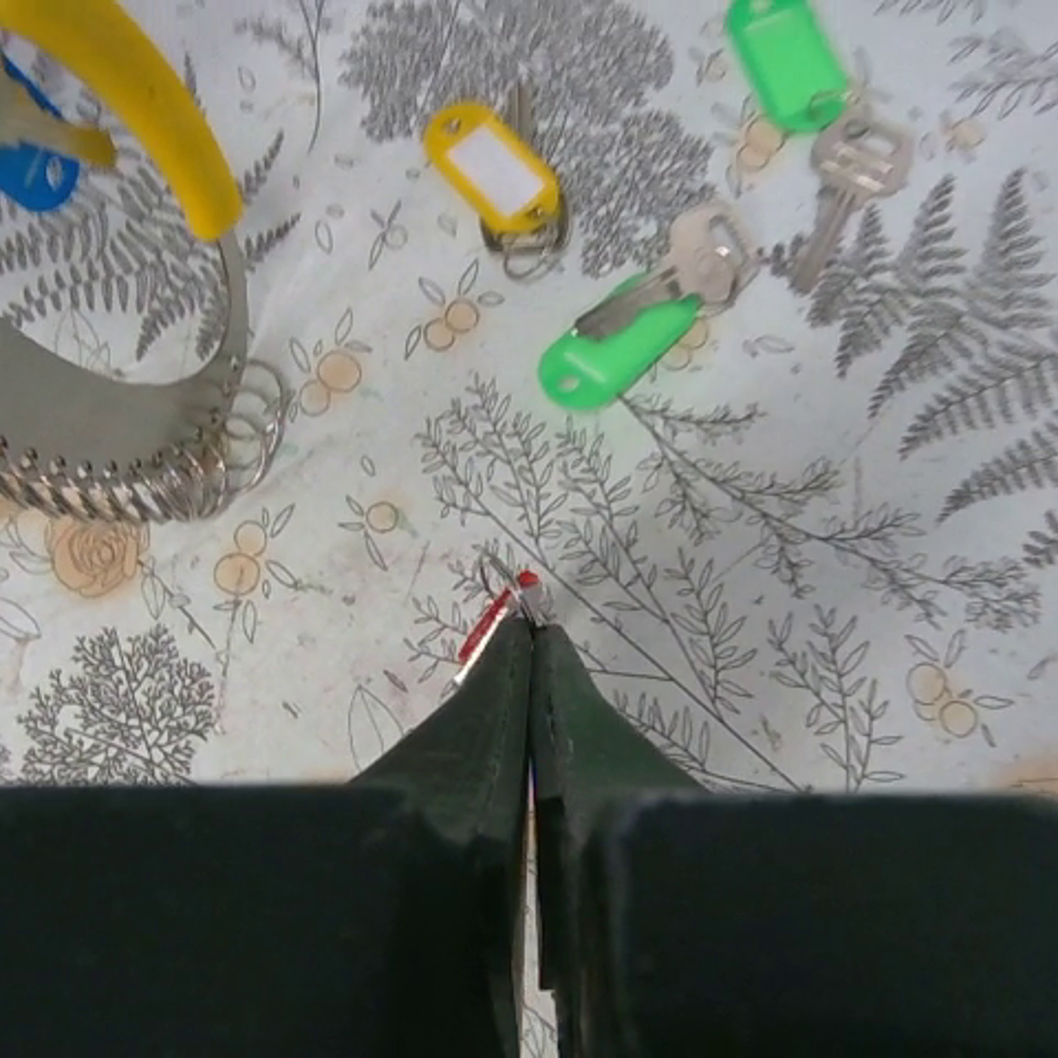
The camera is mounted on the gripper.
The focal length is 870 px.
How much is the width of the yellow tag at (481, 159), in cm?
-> 2.1 cm
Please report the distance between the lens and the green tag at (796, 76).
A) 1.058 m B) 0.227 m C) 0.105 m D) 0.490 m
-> B
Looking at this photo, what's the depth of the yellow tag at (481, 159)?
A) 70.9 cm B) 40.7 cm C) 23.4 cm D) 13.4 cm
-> C
